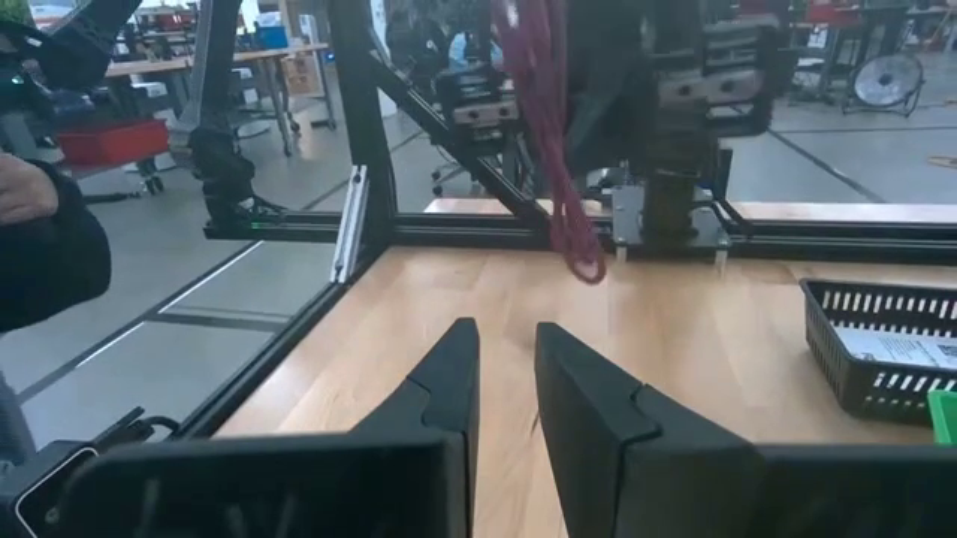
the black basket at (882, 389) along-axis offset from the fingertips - 16 centimeters.
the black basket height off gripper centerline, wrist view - 12 centimeters down.
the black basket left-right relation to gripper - Right.
